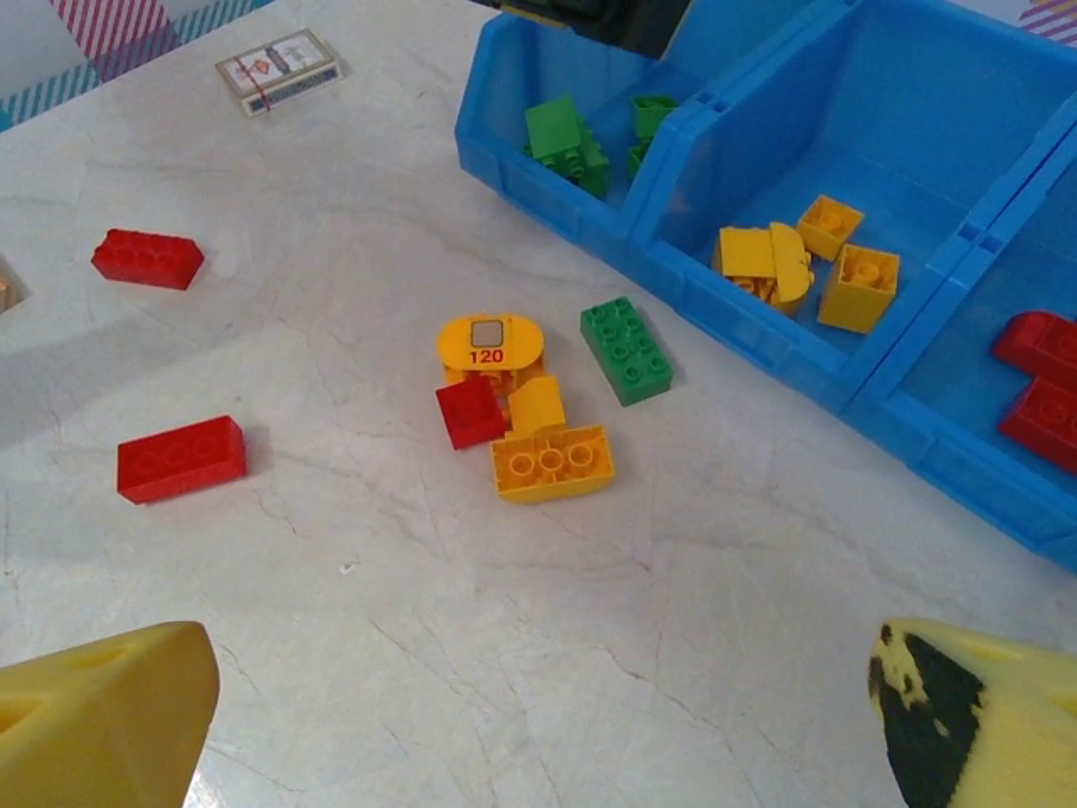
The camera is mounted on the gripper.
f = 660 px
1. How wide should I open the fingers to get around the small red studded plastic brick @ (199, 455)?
Roughly 3.5 cm.
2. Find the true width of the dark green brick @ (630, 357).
My estimate is 3.5 cm.
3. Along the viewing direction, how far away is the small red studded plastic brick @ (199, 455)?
It's 36.7 cm away.
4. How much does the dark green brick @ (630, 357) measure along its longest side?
Maybe 6.5 cm.
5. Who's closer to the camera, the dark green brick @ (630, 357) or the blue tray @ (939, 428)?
The nearer one is the blue tray.
